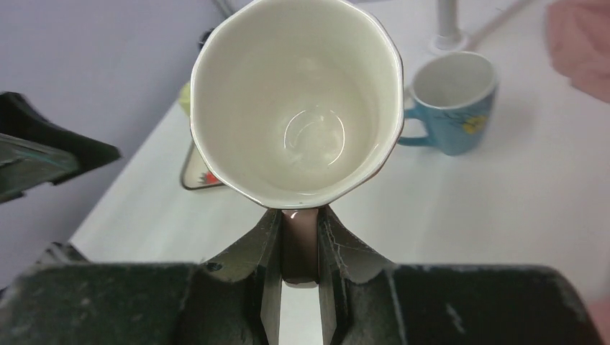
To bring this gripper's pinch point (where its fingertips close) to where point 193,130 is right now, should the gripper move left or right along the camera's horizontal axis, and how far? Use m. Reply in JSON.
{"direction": "left", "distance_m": 0.040}

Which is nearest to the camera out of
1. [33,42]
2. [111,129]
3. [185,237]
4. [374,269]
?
[374,269]

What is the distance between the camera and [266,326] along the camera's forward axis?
63mm

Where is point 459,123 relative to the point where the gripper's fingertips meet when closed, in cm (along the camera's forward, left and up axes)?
(16.5, -16.0, 6.7)

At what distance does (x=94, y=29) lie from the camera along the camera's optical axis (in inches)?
25.41

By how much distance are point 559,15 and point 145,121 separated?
81.9 centimetres

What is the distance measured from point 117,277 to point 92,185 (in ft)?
2.710

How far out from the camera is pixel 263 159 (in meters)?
0.143

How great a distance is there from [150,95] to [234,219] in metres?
0.479

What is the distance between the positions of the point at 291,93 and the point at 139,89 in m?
0.734

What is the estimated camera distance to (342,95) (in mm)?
142

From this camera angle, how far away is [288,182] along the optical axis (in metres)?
0.140

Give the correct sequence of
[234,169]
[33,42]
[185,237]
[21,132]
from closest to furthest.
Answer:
1. [234,169]
2. [21,132]
3. [185,237]
4. [33,42]

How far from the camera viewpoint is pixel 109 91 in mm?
695

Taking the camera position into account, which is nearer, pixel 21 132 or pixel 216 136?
pixel 216 136

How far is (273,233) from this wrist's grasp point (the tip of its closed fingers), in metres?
0.049

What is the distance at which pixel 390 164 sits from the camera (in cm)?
41.5

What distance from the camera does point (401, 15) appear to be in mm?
574

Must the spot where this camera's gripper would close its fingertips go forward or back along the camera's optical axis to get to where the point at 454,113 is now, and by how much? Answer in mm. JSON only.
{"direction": "forward", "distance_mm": 153}

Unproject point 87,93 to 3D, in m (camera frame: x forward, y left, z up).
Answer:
(0.661, 0.464, 0.171)

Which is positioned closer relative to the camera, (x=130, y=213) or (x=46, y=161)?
(x=46, y=161)

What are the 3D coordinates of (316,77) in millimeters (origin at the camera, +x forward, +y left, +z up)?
(142, -6, 44)

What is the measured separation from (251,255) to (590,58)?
1.498ft

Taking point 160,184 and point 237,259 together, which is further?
point 160,184

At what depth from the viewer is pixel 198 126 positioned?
0.387ft

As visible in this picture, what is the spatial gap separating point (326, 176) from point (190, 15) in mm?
839

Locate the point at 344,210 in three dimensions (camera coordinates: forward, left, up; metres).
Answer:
(0.408, -0.054, -0.049)
